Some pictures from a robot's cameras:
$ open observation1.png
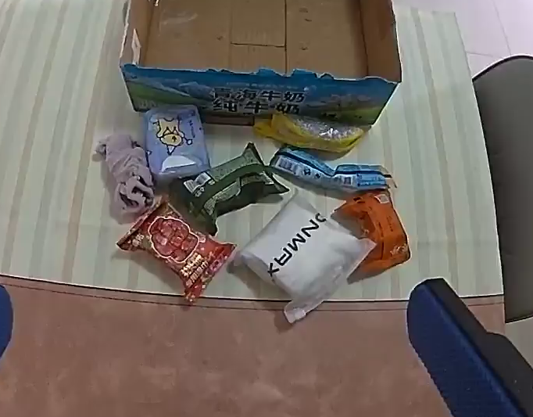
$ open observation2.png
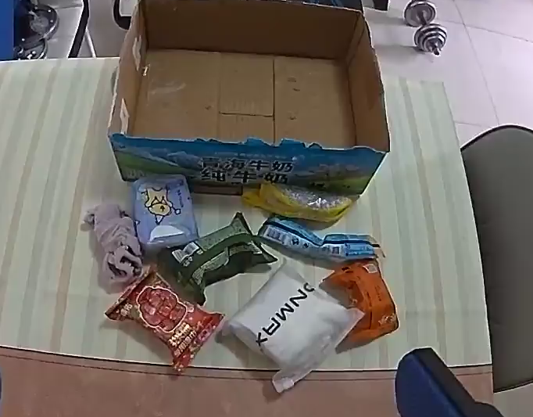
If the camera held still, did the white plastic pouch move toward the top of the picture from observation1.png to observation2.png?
no
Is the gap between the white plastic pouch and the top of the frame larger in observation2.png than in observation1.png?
yes
